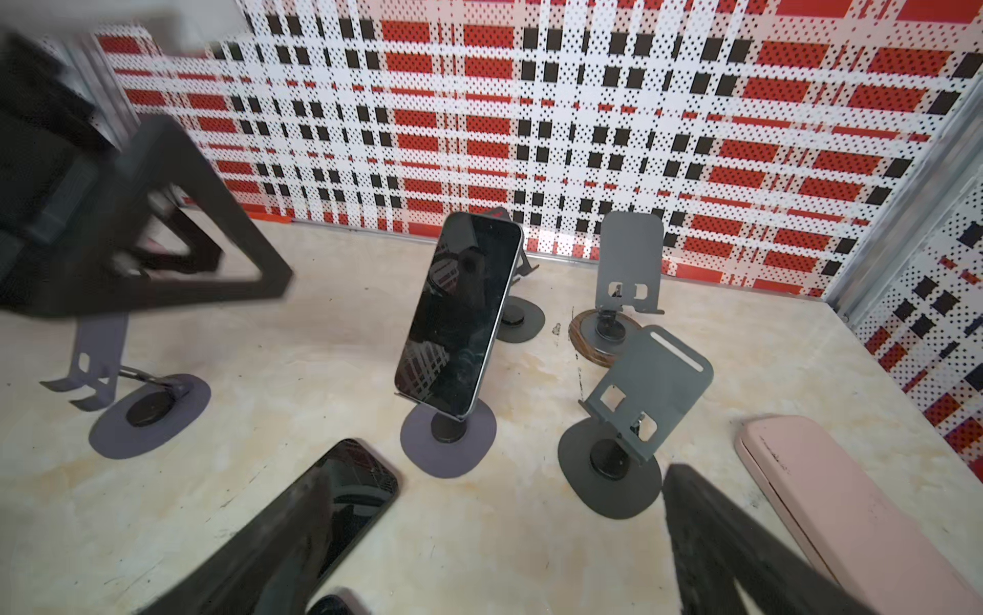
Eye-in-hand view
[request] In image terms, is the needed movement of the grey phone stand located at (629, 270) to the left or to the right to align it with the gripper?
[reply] left
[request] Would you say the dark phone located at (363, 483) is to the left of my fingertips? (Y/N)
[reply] Y
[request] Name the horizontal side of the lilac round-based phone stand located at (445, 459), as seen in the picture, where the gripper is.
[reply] right
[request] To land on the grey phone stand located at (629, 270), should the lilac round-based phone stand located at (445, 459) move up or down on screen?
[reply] up
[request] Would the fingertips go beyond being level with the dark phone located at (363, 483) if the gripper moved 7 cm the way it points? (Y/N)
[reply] N
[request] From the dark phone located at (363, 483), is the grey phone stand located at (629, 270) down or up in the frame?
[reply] up
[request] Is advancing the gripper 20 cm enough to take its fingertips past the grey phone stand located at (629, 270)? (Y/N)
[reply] N
